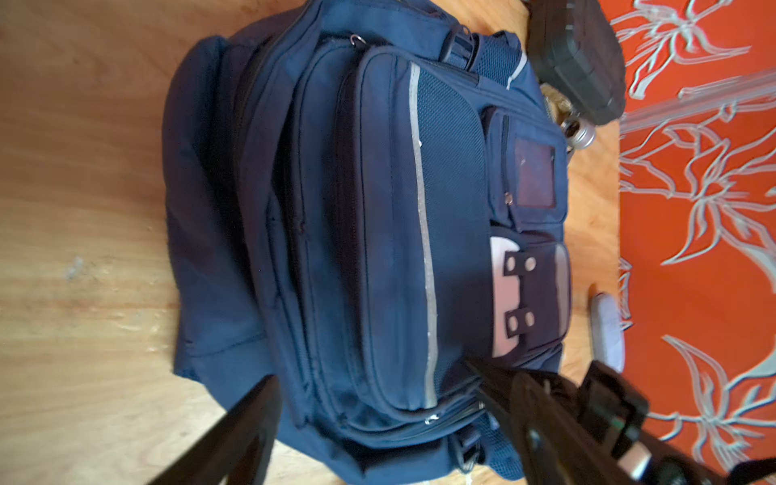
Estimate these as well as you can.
the bag near (x=365, y=145) ahead of fingertips along the gripper's axis: 4.0 inches.
the bag near (x=365, y=145) lateral offset from the gripper axis: Left: 0.6 inches.
up/down move to align with the bag near (x=365, y=145) (tool frame): Up: 2.3 inches.
